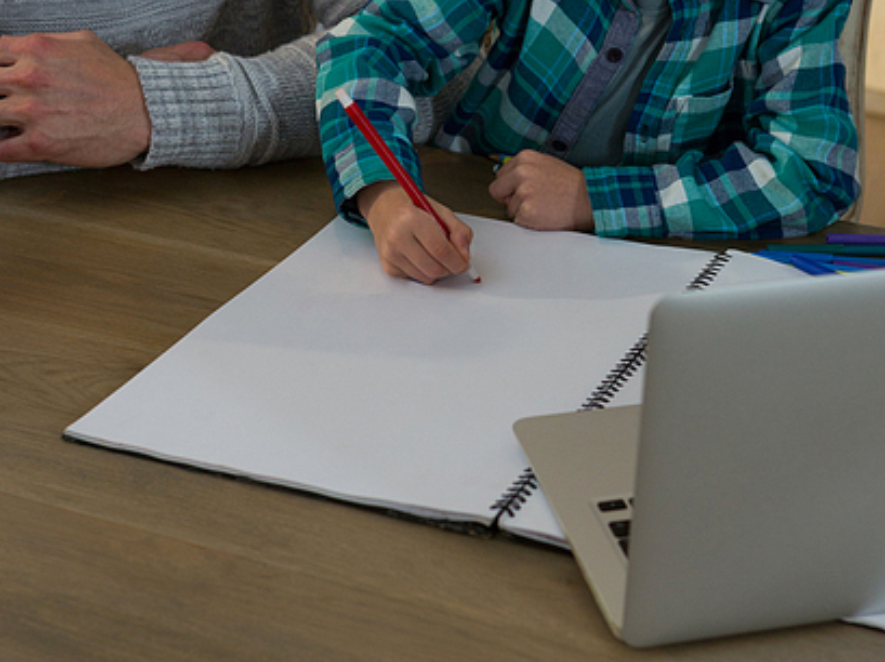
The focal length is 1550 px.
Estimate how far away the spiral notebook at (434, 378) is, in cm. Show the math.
Opposite edges: (66, 433), (802, 278)
Physical size ~ 40.2 cm
Apparent size = sqrt((802 - 66)**2 + (433 - 278)**2) = 752 px
Distance from the camera = focal length * physical size / apparent size = 1550 * 40.2 / 752 = 82.9 cm
